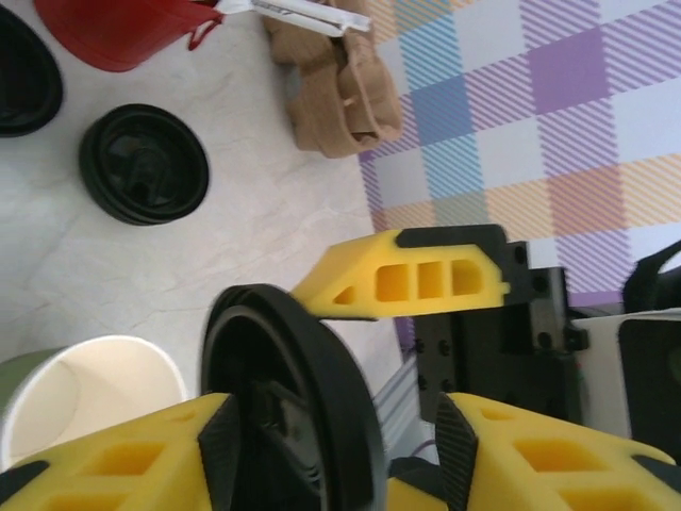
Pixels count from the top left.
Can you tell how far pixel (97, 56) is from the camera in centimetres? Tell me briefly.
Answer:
That's 31.6 cm.
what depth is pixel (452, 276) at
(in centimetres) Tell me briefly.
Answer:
The depth is 13.2 cm.
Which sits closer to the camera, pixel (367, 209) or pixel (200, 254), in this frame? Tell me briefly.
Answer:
Pixel (200, 254) is the nearer one.
